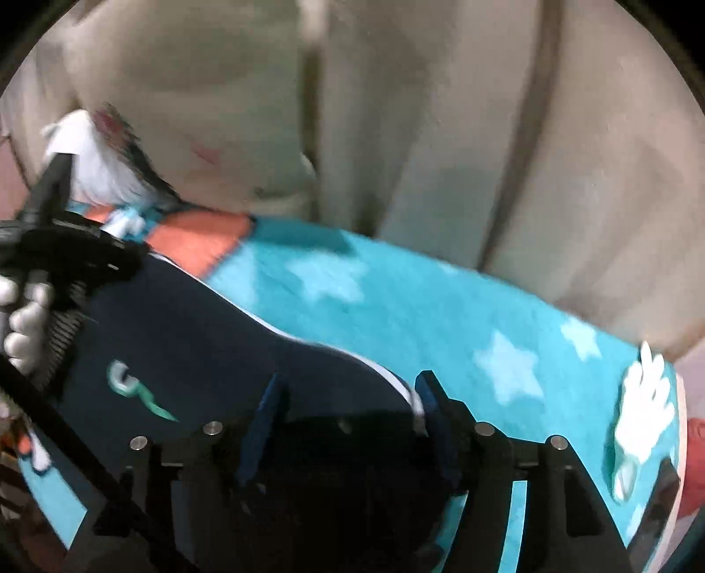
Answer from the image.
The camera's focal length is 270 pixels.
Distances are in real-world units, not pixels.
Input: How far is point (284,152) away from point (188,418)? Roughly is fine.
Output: 8 inches.
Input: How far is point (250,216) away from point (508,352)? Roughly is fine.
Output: 9 inches.
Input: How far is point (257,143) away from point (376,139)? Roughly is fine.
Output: 4 inches.
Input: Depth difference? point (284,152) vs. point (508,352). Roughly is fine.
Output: 2 inches.
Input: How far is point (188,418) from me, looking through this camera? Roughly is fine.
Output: 4 inches.
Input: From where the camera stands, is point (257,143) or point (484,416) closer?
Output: Point (484,416).
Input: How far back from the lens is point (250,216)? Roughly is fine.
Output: 9 inches.
